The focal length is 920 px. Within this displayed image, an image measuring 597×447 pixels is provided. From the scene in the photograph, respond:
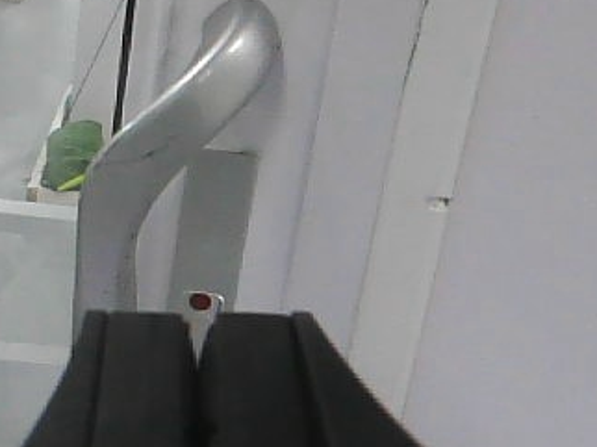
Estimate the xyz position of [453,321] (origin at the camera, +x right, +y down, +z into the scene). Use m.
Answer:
(0.068, 0.043, 0.429)

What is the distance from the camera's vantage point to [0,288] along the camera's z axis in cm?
38.3

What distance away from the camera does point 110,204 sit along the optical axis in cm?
30.8

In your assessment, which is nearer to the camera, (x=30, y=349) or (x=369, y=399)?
(x=369, y=399)

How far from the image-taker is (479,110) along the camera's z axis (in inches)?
15.33

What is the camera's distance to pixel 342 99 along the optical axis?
368 mm

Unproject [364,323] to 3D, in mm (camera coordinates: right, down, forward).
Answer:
(28, 44, 414)

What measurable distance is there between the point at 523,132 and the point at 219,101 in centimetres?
15.2

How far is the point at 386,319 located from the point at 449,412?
6.4cm

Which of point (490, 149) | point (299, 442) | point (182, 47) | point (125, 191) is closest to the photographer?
point (299, 442)

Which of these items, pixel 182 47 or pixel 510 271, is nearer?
pixel 182 47

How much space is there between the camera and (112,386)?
98mm

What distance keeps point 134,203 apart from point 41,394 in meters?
0.140

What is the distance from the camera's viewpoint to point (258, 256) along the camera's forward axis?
38.7 cm

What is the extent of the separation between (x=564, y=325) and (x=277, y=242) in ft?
0.479

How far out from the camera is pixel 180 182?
0.365m

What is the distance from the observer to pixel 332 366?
0.103m

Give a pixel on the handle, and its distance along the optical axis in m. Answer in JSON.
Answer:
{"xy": [164, 138], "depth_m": 0.301}
